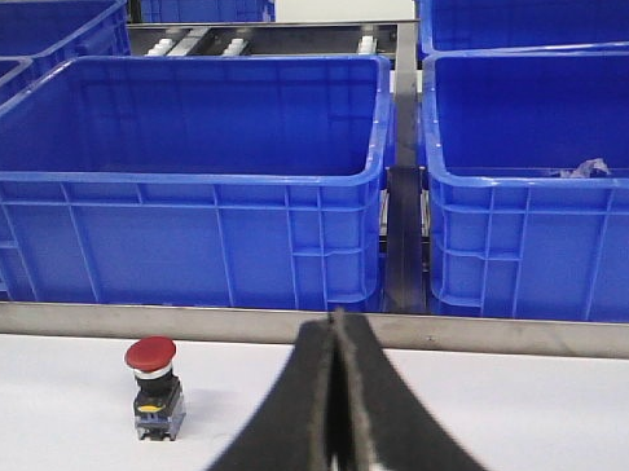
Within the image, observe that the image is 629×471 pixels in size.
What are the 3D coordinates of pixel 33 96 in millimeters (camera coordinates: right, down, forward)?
(-326, -162, 739)

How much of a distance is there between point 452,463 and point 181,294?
0.581m

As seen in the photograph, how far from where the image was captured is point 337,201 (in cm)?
53.8

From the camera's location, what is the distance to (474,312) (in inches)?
23.56

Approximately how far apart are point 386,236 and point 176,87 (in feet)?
1.130

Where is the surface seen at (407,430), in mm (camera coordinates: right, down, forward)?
(11, 23, 78)

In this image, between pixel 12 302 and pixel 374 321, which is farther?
pixel 12 302

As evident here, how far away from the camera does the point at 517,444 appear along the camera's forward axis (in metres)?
0.499

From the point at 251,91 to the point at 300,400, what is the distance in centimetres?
75.9

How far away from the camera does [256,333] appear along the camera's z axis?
628 millimetres

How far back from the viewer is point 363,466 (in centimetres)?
7.3

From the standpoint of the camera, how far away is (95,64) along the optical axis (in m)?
0.822

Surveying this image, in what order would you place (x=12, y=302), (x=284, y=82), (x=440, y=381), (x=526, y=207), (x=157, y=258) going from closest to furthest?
(x=526, y=207)
(x=440, y=381)
(x=157, y=258)
(x=12, y=302)
(x=284, y=82)

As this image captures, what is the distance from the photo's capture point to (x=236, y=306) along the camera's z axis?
0.630 metres

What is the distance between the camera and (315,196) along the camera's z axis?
1.768 feet

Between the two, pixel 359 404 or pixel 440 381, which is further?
pixel 440 381

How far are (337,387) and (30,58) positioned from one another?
86.8cm

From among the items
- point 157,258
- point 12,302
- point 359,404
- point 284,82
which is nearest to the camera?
point 359,404

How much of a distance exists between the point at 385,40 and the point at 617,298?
3.015ft

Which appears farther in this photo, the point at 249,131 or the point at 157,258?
the point at 249,131

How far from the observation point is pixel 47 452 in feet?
1.698

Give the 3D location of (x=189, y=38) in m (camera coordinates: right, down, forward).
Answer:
(-0.274, -0.433, 1.380)

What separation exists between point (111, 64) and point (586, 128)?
1.999 feet
